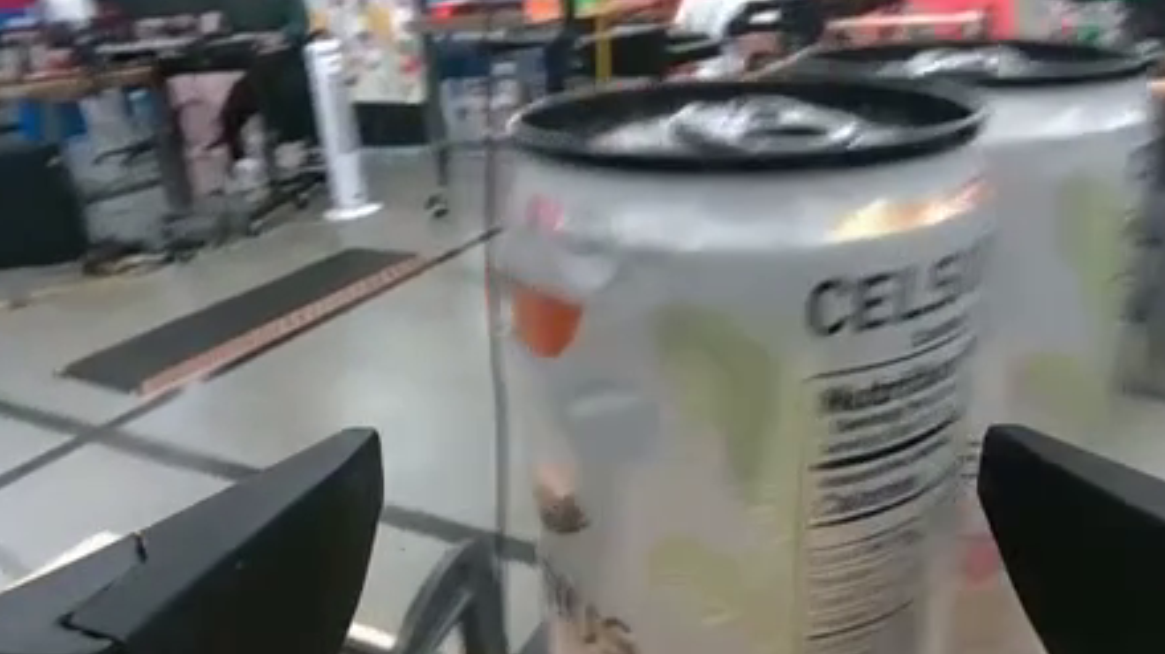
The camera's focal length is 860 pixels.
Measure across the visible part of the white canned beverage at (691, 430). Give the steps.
Real size ~ 5.0 cm
Edge pixels: (517, 430), (965, 430)
Size in the image = 965 - 517 = 448 px
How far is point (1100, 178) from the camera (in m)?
0.117
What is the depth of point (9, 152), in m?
3.748
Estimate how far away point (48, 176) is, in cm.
382.3
